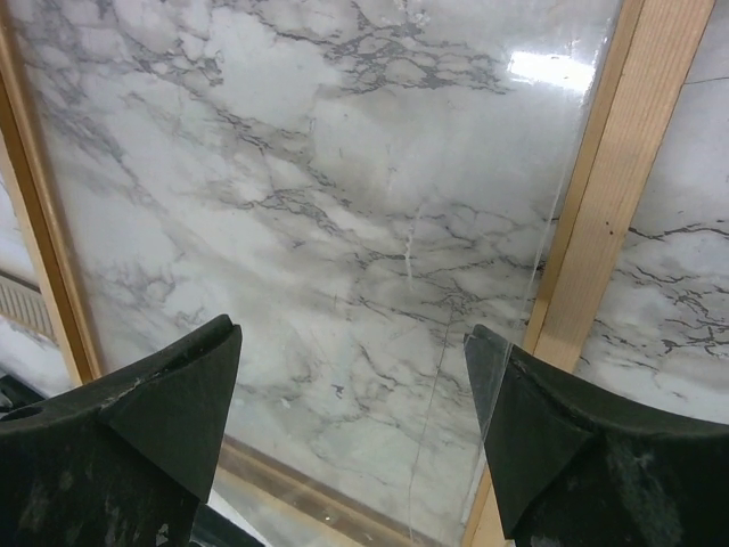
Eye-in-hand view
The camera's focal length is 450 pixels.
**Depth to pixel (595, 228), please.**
5 inches

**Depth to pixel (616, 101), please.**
5 inches

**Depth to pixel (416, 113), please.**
6 inches

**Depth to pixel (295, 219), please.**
8 inches

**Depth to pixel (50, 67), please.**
10 inches

